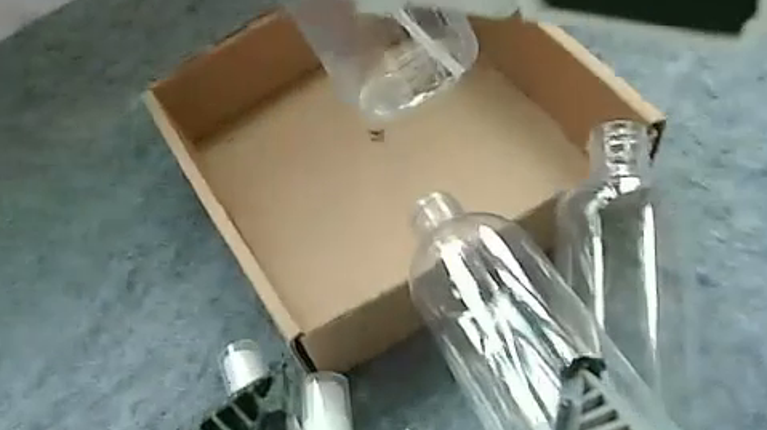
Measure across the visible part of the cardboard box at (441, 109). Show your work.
Actual size ~ 15.5 cm
Edge pixels: (227, 241), (565, 34)
Apparent size = sqrt((565 - 227)**2 + (241 - 34)**2) = 396 px
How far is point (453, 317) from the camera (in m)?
0.217
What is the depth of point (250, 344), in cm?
28.6
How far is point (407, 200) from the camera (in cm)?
30.6
